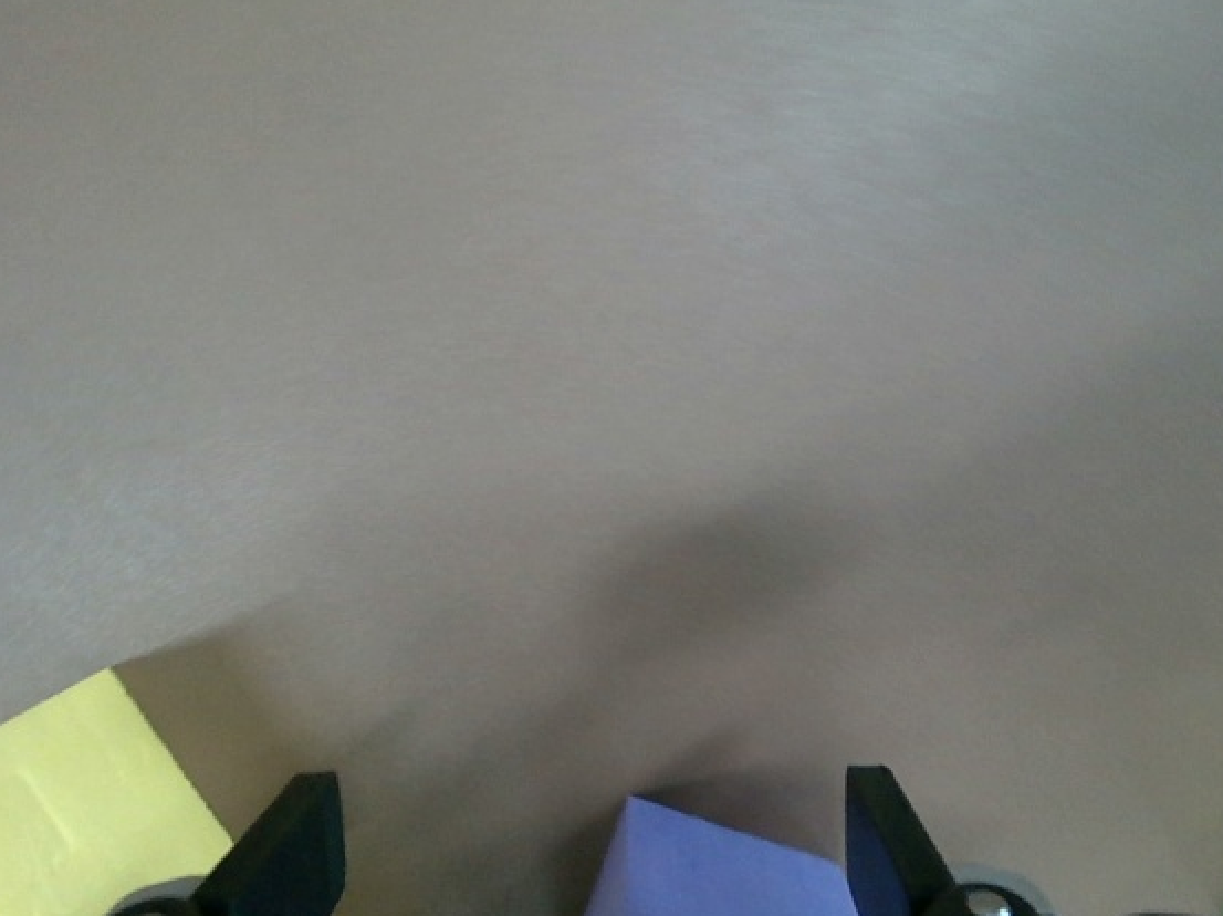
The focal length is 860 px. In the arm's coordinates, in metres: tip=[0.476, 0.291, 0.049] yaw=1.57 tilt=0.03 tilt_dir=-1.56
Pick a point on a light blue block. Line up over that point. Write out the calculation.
Light blue block: at (702, 910)
Spot straight below the gripper: (613, 682)
Error right in the picture: about 0.021 m
Error up in the picture: about -0.040 m
Picture right, in the arm's axes = (cos(yaw), sin(yaw)) = (cos(1.57), sin(1.57)) = (0.001, 1.000)
Picture up, in the arm's axes = (-sin(yaw), cos(yaw)) = (-1.000, 0.001)
Move = error right * picture right + error up * picture up = 0.021 * (0.001, 1.000) + (-0.040) * (-1.000, 0.001) = (0.040, 0.021) m
Goal = tip + move = (0.476, 0.291) + (0.040, 0.021) = (0.516, 0.312) m
Length of the move = sqrt(0.040^2 + 0.021^2) = 0.045 m
Lined up before the move (within 0.02 m)? 0.045 >= 0.02, so no
